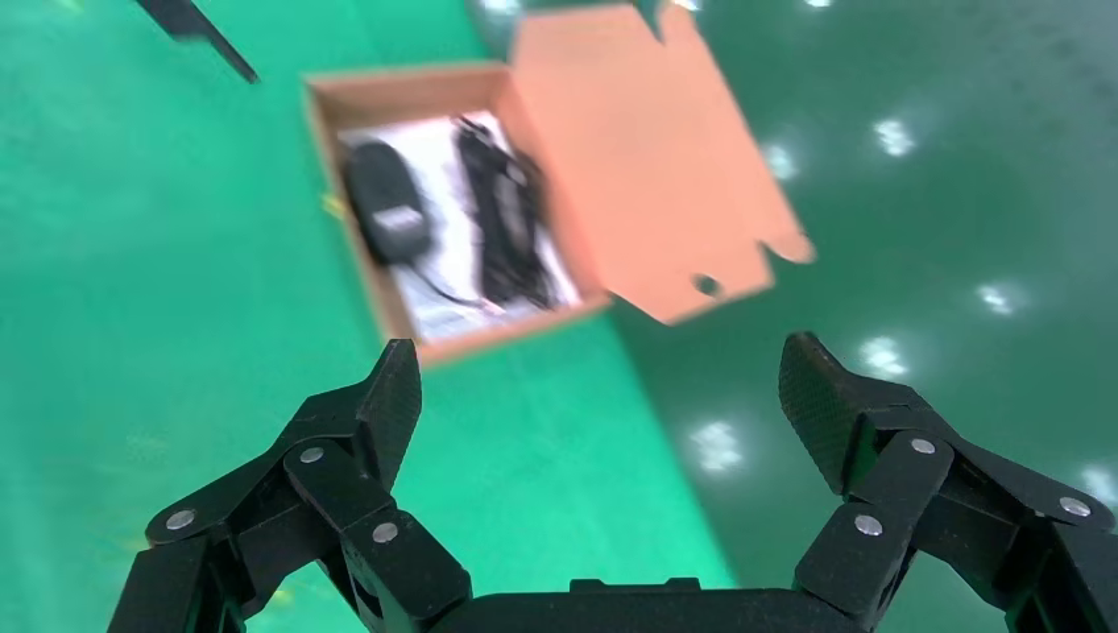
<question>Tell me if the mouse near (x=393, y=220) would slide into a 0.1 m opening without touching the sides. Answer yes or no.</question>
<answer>Yes</answer>
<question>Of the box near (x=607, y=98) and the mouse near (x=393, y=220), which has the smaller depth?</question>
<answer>mouse</answer>
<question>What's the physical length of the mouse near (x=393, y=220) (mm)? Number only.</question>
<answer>106</answer>
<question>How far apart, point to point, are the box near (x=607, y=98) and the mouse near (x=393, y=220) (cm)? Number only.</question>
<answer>22.8</answer>
